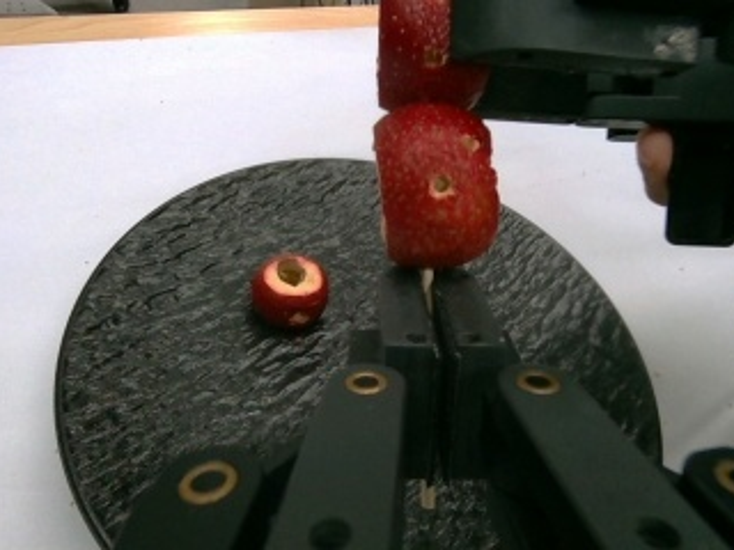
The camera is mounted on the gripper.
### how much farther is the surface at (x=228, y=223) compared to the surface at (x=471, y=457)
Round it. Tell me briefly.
Close to 14 cm.

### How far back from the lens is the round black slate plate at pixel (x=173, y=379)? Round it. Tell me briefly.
Looks like 16 cm.

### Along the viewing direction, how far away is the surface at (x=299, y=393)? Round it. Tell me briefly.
The surface at (x=299, y=393) sits about 17 cm away.

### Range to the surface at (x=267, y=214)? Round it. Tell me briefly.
Estimated at 22 cm.

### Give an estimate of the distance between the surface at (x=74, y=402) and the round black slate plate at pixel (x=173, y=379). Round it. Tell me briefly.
It's about 3 cm.

